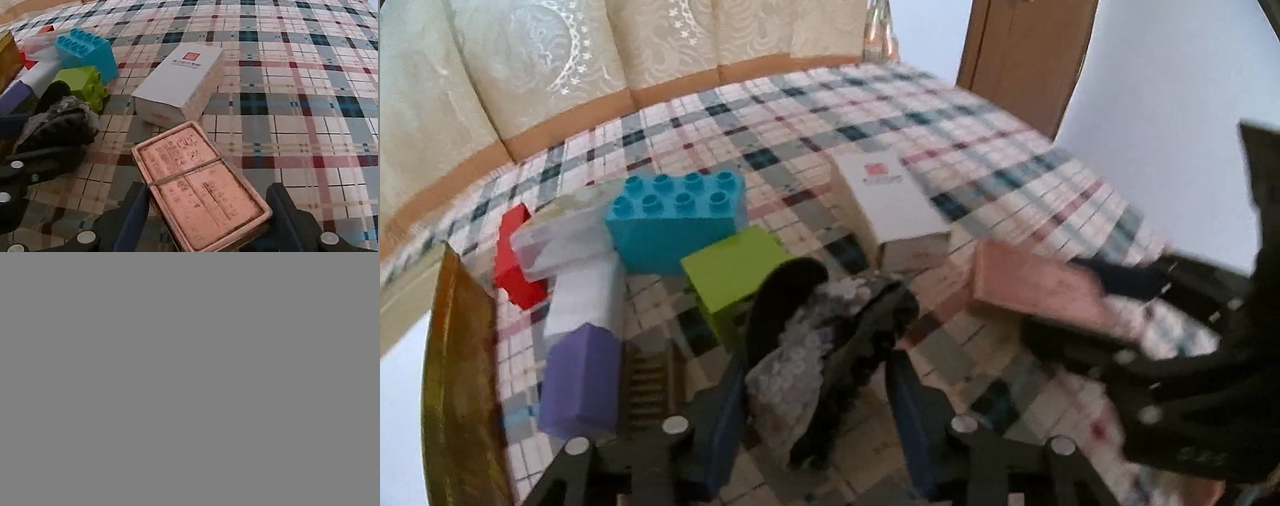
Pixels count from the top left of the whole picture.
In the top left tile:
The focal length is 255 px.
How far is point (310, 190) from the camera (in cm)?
14.2
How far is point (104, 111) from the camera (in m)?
0.201
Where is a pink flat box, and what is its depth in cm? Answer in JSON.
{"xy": [203, 193], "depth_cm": 11.1}
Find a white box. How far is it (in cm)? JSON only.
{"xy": [179, 84], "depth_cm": 17.6}
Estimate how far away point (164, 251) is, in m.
0.123
